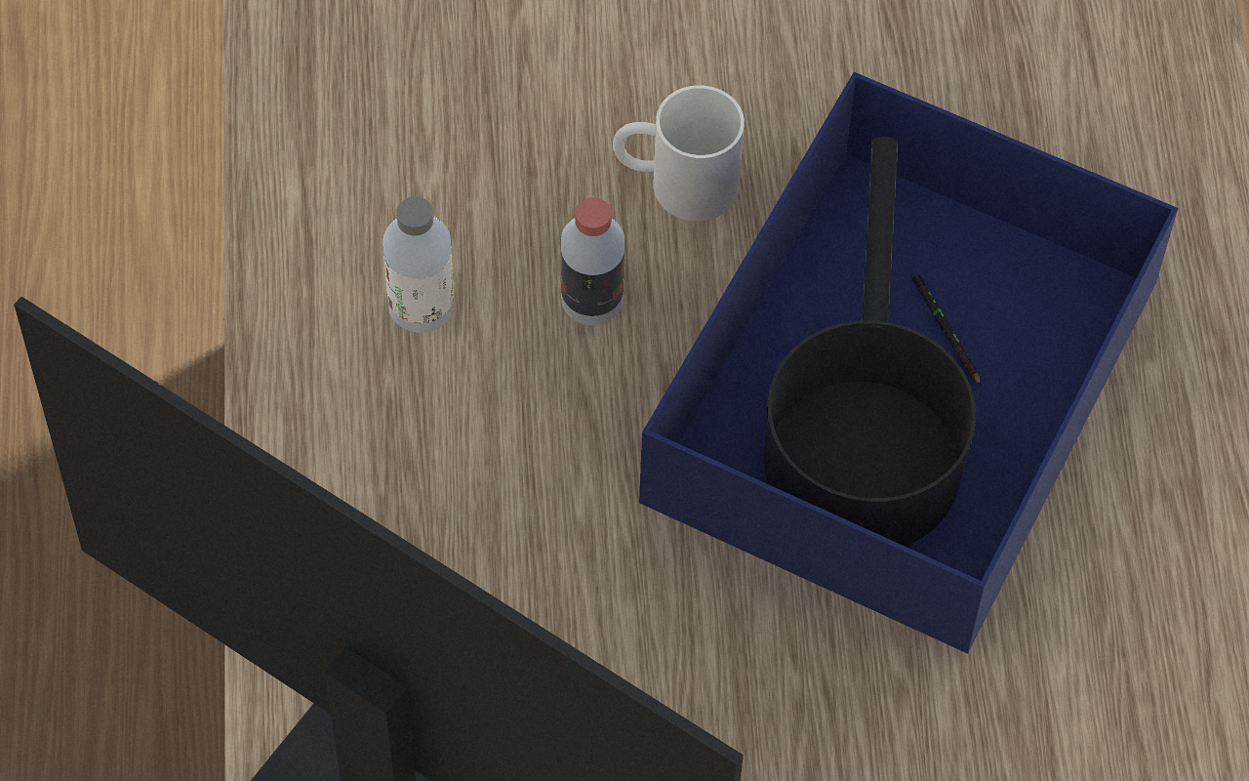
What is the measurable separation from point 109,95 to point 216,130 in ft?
0.472

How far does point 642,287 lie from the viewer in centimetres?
284.6

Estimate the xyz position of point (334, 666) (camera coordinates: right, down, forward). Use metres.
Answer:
(-0.208, 0.197, 2.353)

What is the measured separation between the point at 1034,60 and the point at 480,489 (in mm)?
663

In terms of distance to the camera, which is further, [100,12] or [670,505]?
[100,12]

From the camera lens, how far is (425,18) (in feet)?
9.801

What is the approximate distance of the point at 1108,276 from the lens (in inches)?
112.43

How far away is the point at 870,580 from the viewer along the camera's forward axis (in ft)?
8.704

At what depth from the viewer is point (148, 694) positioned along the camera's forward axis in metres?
3.663

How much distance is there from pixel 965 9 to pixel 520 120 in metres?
0.424

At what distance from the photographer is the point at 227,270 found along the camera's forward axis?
2848 mm

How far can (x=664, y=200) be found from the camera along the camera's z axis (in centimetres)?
287.8

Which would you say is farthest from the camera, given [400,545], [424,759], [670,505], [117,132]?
[117,132]

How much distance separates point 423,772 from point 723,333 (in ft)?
1.621

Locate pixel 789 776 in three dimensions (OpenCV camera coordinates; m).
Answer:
(0.132, 0.307, 2.618)

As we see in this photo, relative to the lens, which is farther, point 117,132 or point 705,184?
point 117,132

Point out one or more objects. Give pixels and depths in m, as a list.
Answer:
- pot (871, 404): 2.783 m

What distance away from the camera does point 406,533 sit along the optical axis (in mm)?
2723
